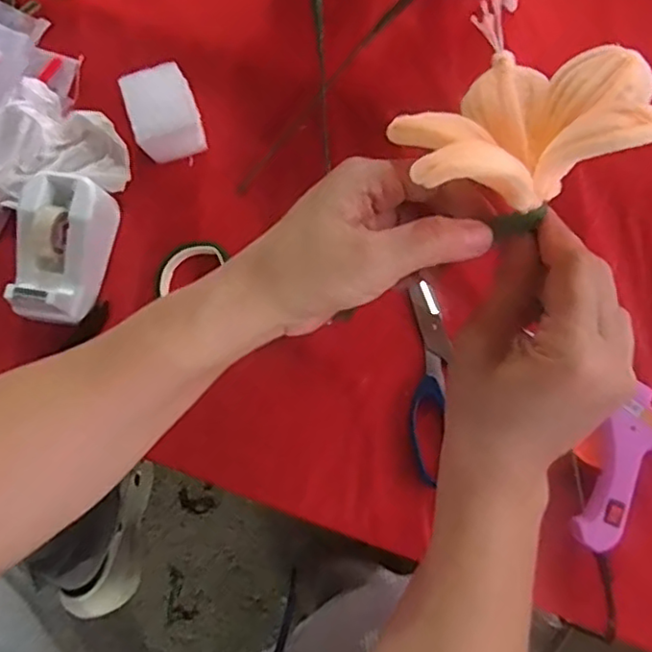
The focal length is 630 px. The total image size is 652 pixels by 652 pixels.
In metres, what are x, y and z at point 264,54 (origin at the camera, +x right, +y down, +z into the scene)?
(-0.047, -0.211, 0.479)

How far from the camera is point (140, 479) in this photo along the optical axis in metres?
0.906

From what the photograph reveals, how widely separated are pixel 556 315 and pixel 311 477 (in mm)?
233

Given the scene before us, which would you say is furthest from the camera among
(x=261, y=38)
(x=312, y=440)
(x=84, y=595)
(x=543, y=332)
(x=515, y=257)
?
(x=84, y=595)

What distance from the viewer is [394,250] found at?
0.265 meters

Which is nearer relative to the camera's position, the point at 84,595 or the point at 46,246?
the point at 46,246

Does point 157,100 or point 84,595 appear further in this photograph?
point 84,595

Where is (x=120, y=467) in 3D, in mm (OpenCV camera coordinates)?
(-102, 70, 328)

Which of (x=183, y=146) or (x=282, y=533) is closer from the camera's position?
(x=183, y=146)

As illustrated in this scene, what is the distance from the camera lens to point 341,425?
43.9cm

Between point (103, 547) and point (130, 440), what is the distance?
532mm

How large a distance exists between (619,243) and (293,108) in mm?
260

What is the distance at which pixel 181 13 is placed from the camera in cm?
48.6

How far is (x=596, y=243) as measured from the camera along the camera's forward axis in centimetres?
43.7

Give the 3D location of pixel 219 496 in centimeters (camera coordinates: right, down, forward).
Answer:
(-15.5, 25.0, 95.8)

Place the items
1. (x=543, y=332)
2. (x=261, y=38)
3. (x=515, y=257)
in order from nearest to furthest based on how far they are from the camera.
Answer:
(x=543, y=332)
(x=515, y=257)
(x=261, y=38)

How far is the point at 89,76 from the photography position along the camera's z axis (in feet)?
1.636

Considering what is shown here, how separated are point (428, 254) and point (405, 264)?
11 mm

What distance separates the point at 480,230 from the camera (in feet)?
0.919

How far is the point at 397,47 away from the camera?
47.2cm

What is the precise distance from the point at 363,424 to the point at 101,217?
23.7 cm

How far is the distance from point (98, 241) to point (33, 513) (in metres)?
0.211

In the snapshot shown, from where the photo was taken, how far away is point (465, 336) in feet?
0.933
